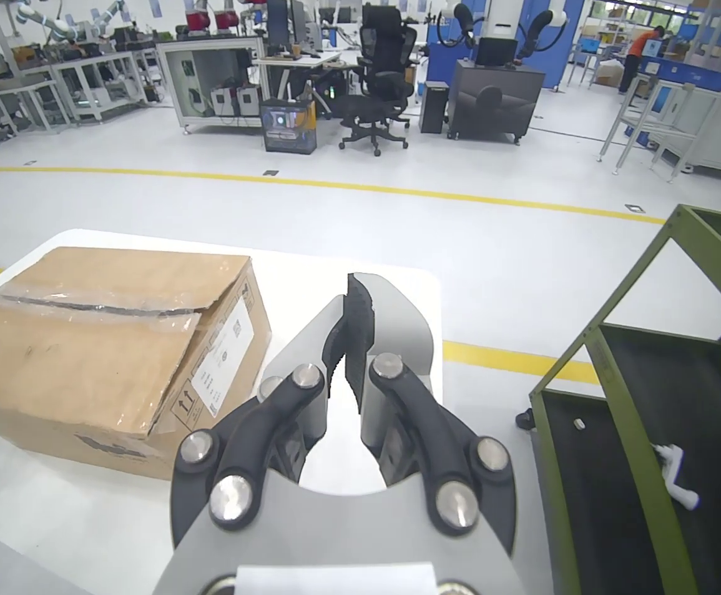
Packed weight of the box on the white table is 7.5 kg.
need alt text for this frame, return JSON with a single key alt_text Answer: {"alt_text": "Wrist camera view of a two-finger gripper over a white table with a cardboard box, in a robotics workshop"}
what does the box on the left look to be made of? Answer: It looks like brown corrugated cardboard.
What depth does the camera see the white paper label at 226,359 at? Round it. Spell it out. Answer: thirty-six centimetres
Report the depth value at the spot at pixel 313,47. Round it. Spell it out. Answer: three hundred fifty-five centimetres
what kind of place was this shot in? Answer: Robotics lab or workshop
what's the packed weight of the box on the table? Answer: The box's packed weight is 7.5 kg.
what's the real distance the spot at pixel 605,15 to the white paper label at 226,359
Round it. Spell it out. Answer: eight hundred seventy-one centimetres
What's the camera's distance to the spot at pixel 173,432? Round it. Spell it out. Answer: twenty-seven centimetres
